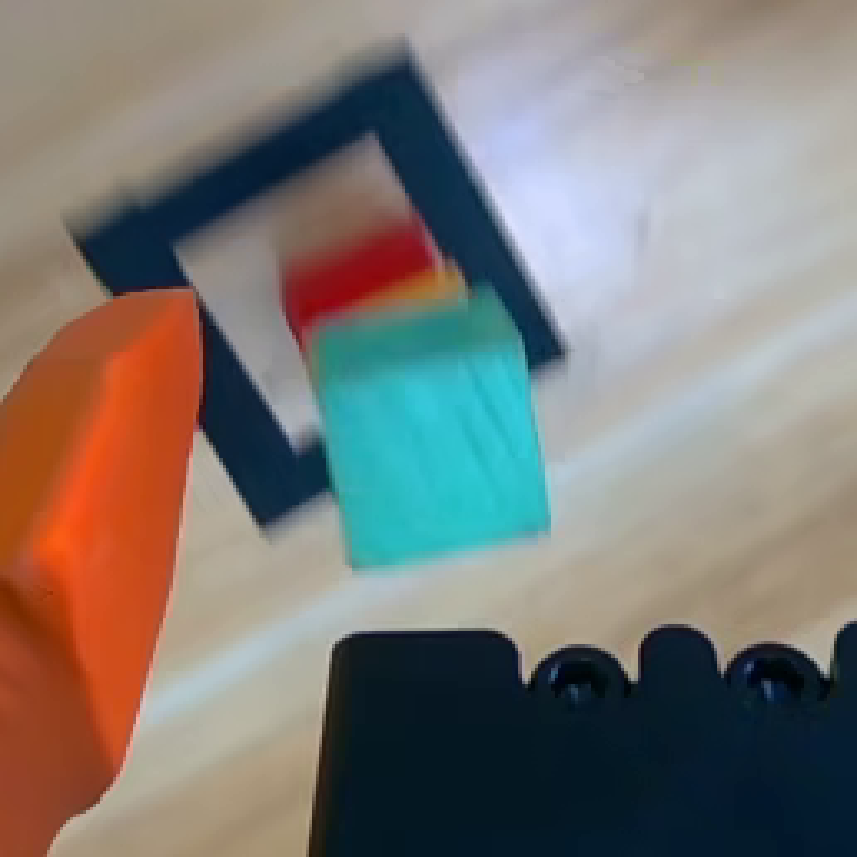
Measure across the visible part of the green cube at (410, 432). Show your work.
Physical size ≈ 4.5 cm
Endpoints: (328, 446), (534, 411)
Size in pixels = √((534 - 328)² + (446 - 411)²) = 209 px
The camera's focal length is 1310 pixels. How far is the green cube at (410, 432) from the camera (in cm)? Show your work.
Depth = focal length · physical size / size in pixels = 1310 · 4.5 / 209 = 28.2 cm
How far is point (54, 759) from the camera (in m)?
0.099
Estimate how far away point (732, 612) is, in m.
0.408
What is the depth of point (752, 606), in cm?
40.9
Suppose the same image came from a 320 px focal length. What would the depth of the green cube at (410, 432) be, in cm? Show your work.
Depth = focal length · physical size / size in pixels = 320 · 4.5 / 209 = 6.9 cm
